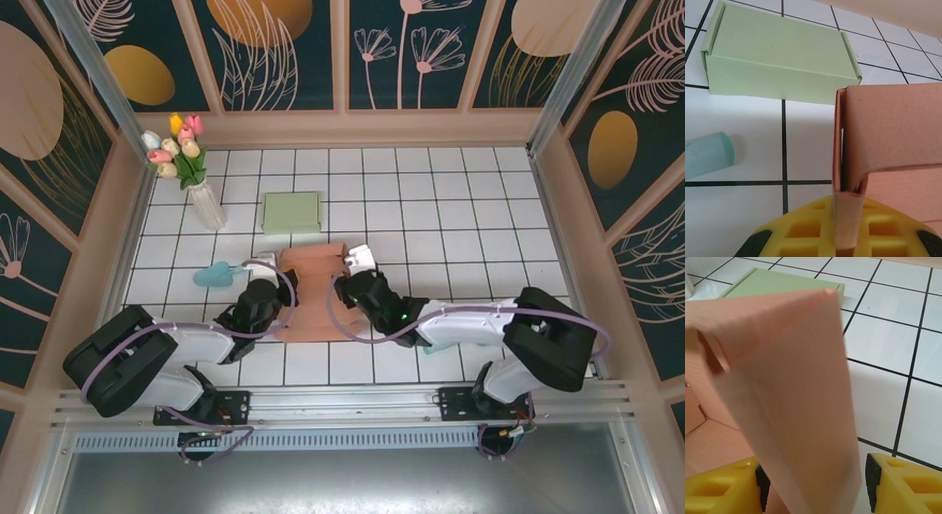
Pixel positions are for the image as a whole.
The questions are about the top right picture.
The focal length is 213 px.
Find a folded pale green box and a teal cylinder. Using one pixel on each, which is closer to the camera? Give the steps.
Folded pale green box: at (778, 53), depth ≈ 21.0 cm
Teal cylinder: at (700, 155), depth ≈ 13.2 cm
Comparison: 13.2 < 21.0
Closer to the camera: teal cylinder
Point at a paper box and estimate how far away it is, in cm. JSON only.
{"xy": [922, 129], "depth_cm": 5.8}
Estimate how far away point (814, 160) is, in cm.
19.5
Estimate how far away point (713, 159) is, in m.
0.14
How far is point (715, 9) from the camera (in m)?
0.22
